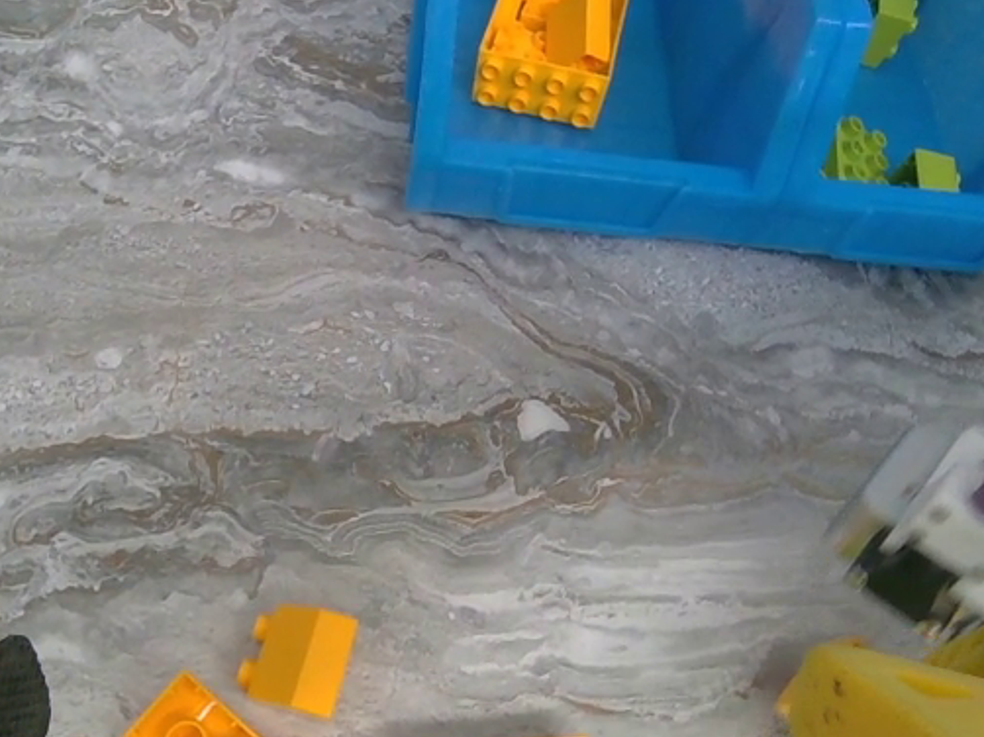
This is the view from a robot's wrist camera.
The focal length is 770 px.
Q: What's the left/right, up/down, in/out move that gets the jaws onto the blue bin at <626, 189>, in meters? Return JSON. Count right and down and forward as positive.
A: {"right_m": 0.089, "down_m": -0.014, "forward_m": 0.256}
